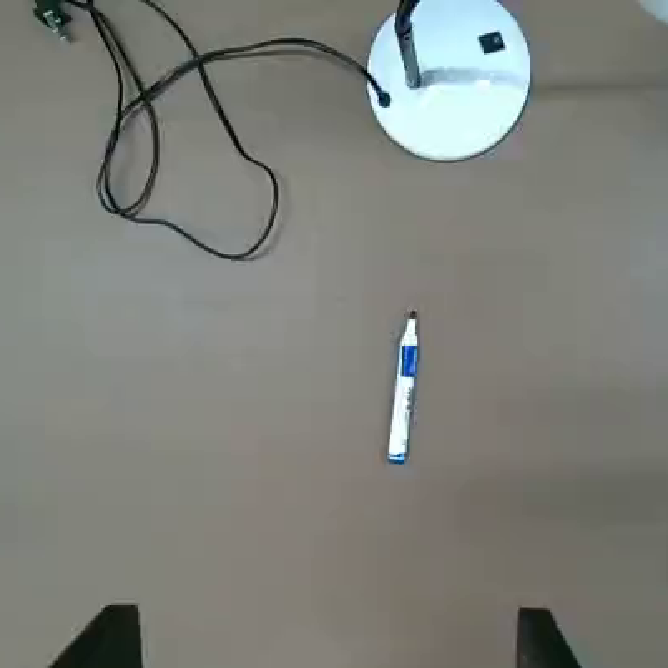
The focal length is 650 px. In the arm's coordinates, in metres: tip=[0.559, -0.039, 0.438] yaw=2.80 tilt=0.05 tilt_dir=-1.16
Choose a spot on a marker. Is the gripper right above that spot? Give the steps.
Marker: pixel (402, 384)
Going straight down, the gripper lands at: (381, 419)
Gap right in the image ≈ 0.020 m
Gap up in the image ≈ 0.033 m
Image right, in the arm's axes = (cos(yaw), sin(yaw)) = (cos(2.80), sin(2.80)) = (-0.942, 0.335)
Image up, in the arm's axes = (-sin(yaw), cos(yaw)) = (-0.335, -0.942)
Move = gap right · image right + gap up · image up = 0.020 · (-0.942, 0.335) + 0.033 · (-0.335, -0.942) = (-0.030, -0.024) m
New position = tip + move = (0.559, -0.039) + (-0.030, -0.024) = (0.529, -0.063) m
Length of the move = √((-0.030)² + (-0.024)²) = 0.038 m
Lined up (within 0.02 m)? 0.038 ≥ 0.02, so no
